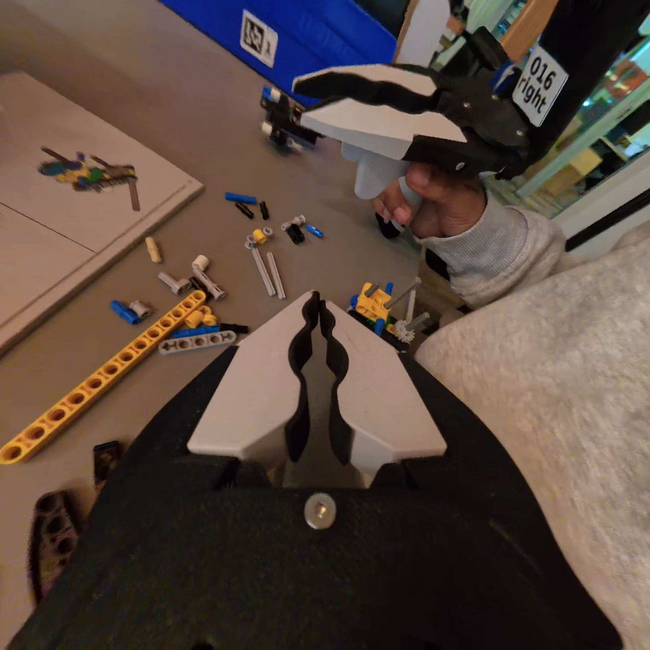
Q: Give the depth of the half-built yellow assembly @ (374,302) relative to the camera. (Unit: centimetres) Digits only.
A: 19.1
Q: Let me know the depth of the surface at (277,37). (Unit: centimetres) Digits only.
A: 29.7
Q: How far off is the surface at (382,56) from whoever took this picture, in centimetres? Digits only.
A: 28.1
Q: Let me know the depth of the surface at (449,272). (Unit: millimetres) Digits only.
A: 295
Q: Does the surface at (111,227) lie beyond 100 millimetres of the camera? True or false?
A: True
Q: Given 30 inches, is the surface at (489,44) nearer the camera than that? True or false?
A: False
